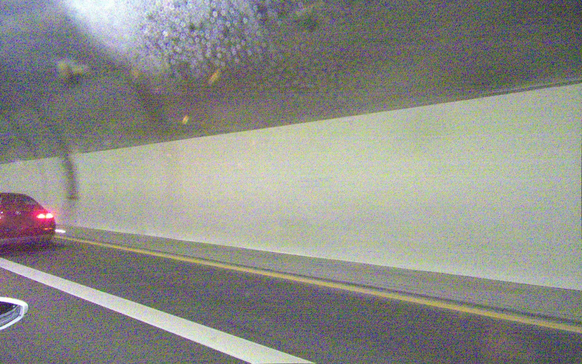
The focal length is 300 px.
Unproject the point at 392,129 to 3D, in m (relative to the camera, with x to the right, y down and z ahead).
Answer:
(2.00, -1.10, 5.93)

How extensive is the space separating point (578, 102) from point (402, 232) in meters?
3.28

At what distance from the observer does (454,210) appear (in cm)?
544

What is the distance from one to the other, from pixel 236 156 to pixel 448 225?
5360mm

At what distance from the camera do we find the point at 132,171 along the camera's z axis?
35.8 feet

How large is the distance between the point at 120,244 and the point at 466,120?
886 cm

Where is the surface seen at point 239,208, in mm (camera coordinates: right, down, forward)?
(-1435, 557, 8167)

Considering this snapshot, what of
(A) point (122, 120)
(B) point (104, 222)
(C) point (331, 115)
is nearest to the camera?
(C) point (331, 115)

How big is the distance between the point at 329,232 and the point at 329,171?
132 centimetres

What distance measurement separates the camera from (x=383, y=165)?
612 cm

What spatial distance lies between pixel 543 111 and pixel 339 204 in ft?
12.5

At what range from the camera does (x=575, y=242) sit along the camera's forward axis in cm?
453

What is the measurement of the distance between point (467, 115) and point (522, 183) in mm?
1418

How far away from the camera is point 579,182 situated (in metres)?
4.60

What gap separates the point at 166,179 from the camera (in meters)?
9.89

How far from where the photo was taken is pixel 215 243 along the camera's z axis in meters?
8.29

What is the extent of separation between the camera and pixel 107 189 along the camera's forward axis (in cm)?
1188

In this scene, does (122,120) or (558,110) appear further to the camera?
(122,120)

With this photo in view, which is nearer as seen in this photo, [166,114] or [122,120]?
[166,114]

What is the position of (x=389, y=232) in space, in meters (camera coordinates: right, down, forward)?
(1.98, 0.87, 5.96)

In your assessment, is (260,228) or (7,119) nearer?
(260,228)

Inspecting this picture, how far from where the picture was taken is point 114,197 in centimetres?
1158

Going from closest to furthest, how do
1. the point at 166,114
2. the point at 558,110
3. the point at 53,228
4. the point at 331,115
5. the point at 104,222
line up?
the point at 558,110 < the point at 331,115 < the point at 53,228 < the point at 166,114 < the point at 104,222
